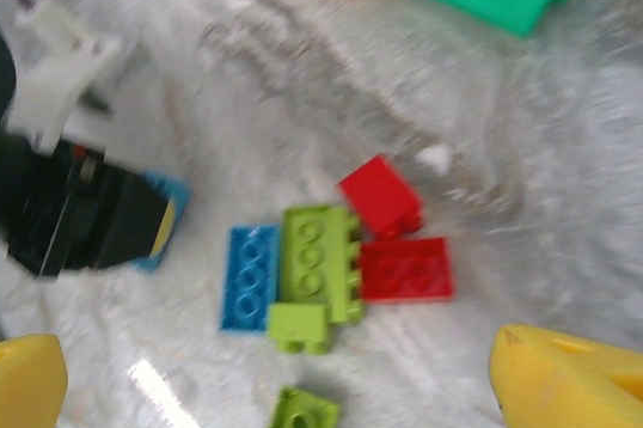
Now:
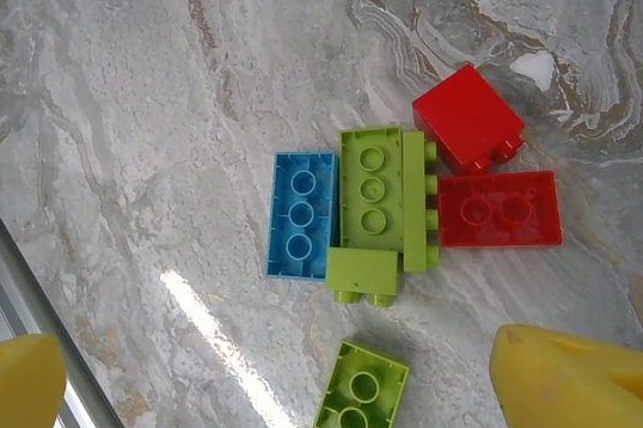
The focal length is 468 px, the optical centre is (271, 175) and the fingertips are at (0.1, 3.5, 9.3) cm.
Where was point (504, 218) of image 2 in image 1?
[411, 275]
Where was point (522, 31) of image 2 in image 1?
[425, 129]
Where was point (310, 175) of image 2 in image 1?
[257, 244]
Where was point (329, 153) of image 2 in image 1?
[273, 227]
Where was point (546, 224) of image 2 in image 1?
[442, 279]
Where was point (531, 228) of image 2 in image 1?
[432, 284]
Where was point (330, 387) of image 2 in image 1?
out of view
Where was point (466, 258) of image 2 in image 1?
[387, 313]
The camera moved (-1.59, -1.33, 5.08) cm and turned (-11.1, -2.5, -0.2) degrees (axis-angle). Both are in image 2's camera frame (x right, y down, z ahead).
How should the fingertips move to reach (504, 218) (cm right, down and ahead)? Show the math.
Match in image 1: (411, 275)
Lens distortion: small
With the camera's turn undone = (411, 275) rotated by (11.1, 2.5, 0.2) degrees = (430, 184)
Shift in x = 430 - 504 = -74 px
Pixels from centre = 430 - 271 = 159 px
Depth = (focal length * move right - pixels from centre * move ahead) / shift = (468 * (-1.59) - 159 * 5.08) / (-74) = (-744.12 - 807.72) / (-74) = -1551.84 / (-74) = 21.0 cm
Right of the camera = (x - centre x) * depth / focal length = (504 - 271) * 21.0 / 468 = 10.5 cm
Down from the camera = (y - centre y) * depth / focal length = (218 - 175) * 21.0 / 468 = 1.9 cm
From the fingertips = (right, down, depth) - fingertips = (10.5, 1.9, 21.0) - (0.1, 3.5, 9.3) = (10.4, -1.6, 11.7) cm
Would closing now pinch that exact spot? no
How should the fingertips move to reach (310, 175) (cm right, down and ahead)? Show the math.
Match in image 1: (257, 244)
Lens distortion: small
With the camera's turn undone = (257, 244) rotated by (11.1, 2.5, 0.2) degrees = (277, 153)
Shift in x = 277 - 310 = -33 px
Pixels from centre = 277 - 271 = 6 px
Depth = (focal length * move right - pixels from centre * move ahead) / shift = (468 * (-1.59) - 6 * 5.08) / (-33) = (-744.12 - 30.48) / (-33) = -774.6 / (-33) = 23.5 cm
Right of the camera = (x - centre x) * depth / focal length = (310 - 271) * 23.5 / 468 = 2.0 cm
Down from the camera = (y - centre y) * depth / focal length = (175 - 175) * 23.5 / 468 = 0.0 cm
From the fingertips = (right, down, depth) - fingertips = (2.0, 0.0, 23.5) - (0.1, 3.5, 9.3) = (1.9, -3.5, 14.2) cm
Would closing now pinch that exact spot? no
